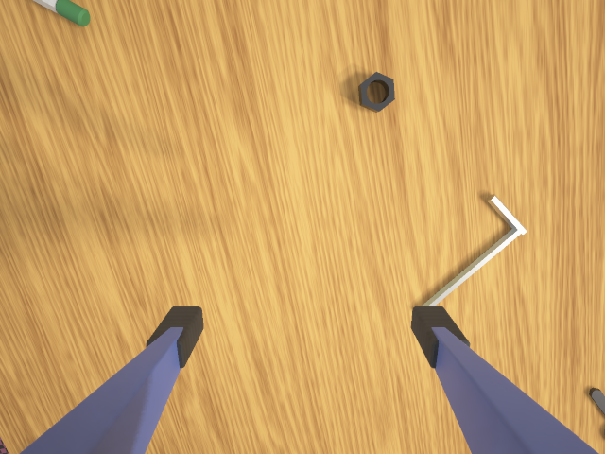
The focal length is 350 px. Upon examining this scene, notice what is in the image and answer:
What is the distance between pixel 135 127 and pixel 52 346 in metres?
0.15

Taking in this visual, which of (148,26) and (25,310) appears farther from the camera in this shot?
(25,310)

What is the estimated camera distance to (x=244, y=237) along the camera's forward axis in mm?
198

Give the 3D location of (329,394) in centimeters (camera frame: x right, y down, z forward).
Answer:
(1.7, 10.8, 22.5)

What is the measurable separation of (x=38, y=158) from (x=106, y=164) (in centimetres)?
3.7

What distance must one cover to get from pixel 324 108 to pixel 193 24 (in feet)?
0.25

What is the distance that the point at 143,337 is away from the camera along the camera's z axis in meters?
0.21

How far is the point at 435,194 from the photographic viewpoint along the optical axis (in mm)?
191

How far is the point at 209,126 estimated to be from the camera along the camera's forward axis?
182 mm

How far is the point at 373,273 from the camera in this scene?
0.666ft

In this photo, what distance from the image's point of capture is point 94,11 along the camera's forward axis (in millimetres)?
169

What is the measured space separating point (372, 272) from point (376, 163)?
0.06 meters

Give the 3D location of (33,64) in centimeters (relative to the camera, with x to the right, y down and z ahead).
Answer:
(-13.6, -8.2, 17.6)

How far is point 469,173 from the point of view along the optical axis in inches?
7.38

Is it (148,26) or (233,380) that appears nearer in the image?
(148,26)

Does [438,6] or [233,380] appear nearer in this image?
[438,6]

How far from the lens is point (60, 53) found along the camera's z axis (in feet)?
0.57
